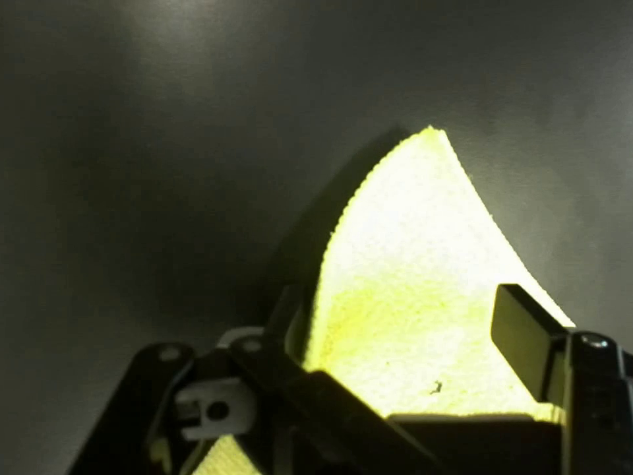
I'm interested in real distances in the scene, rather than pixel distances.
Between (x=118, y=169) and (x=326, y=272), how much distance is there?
0.241 feet

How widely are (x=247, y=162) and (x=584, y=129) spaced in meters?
0.131

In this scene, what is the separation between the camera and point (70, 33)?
0.445 feet

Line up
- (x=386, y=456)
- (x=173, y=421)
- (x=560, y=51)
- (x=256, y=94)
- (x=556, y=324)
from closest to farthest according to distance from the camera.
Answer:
(x=386, y=456) < (x=173, y=421) < (x=556, y=324) < (x=256, y=94) < (x=560, y=51)

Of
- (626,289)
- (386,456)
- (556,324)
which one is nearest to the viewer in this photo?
(386,456)

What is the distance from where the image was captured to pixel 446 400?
18.1 centimetres

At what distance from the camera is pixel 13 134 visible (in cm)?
13.6

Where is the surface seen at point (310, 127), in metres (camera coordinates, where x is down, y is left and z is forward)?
(-0.036, 0.002, 0.159)

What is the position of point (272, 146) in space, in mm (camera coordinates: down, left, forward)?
(-29, 14, 157)

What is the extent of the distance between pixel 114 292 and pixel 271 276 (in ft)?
0.164

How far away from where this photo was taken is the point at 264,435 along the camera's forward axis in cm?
11.7

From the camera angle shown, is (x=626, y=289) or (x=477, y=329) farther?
(x=626, y=289)

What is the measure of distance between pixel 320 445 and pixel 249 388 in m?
0.034

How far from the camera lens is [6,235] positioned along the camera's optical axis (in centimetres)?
14.0

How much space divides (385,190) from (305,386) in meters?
0.088

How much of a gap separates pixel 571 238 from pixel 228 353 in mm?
146

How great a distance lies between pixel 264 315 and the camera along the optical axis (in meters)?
0.165

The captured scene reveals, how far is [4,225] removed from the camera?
139 mm

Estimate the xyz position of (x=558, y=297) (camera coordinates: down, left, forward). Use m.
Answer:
(0.025, -0.098, 0.198)

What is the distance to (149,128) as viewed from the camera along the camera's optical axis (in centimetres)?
14.6

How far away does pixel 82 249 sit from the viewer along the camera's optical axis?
0.146 metres

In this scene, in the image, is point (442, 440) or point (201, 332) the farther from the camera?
point (201, 332)

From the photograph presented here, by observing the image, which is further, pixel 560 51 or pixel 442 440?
pixel 560 51
